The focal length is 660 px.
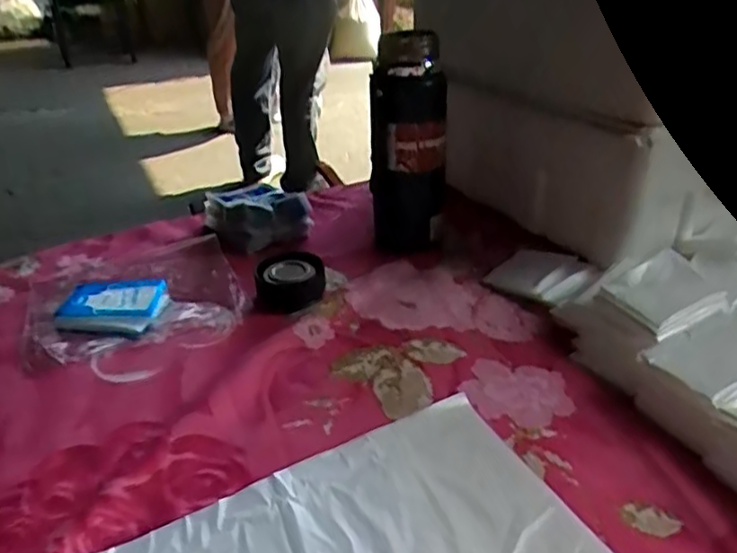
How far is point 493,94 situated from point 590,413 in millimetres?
343

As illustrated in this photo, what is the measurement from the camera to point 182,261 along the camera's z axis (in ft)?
2.220

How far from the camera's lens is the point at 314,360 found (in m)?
0.557

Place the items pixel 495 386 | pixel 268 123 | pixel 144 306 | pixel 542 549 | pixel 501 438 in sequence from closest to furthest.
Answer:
pixel 542 549, pixel 501 438, pixel 495 386, pixel 144 306, pixel 268 123

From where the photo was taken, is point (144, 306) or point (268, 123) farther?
point (268, 123)

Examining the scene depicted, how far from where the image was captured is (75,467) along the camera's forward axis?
18.63 inches

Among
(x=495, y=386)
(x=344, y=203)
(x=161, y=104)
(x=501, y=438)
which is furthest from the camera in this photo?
(x=161, y=104)

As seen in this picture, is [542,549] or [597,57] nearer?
[542,549]

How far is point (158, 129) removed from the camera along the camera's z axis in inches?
71.59

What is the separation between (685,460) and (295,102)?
1596 mm

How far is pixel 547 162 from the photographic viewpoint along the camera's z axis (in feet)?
2.251

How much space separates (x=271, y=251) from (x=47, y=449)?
29.1 cm

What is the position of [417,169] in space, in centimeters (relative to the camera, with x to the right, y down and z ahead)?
(4.8, -10.6, 64.6)

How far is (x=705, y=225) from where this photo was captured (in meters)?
0.631

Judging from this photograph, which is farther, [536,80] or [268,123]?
[268,123]

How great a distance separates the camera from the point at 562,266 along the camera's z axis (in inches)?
24.97

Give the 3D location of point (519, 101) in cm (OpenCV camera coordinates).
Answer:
(15.3, -17.7, 66.4)

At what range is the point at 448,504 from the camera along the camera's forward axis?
0.427 m

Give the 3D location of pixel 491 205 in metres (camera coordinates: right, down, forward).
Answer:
(0.142, -0.083, 0.761)

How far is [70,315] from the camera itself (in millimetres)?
628

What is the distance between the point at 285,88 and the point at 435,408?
58.24 inches

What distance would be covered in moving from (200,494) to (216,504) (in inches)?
1.08

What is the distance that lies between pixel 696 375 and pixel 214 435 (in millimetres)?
346
